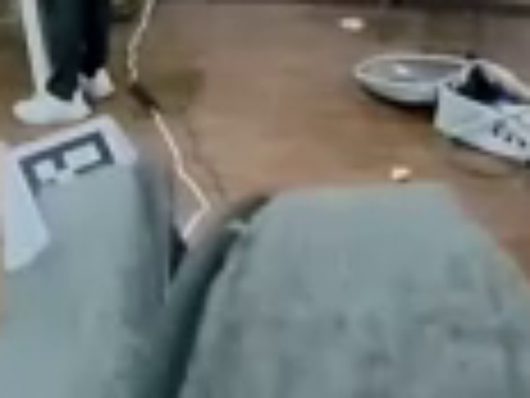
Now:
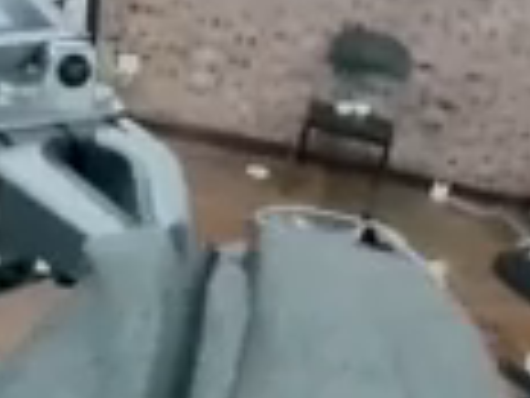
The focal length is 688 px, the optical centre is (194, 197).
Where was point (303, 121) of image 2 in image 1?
out of view
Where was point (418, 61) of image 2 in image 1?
out of view
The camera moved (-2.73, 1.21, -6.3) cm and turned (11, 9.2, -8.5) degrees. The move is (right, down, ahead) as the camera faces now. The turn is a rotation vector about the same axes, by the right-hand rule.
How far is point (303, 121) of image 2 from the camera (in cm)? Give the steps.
Same point in image 1: out of view, so can't triangulate
Depth by eye ≈ 343.3 cm
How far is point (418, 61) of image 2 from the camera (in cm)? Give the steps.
Same point in image 1: out of view, so can't triangulate
Depth by eye ≈ 328.8 cm
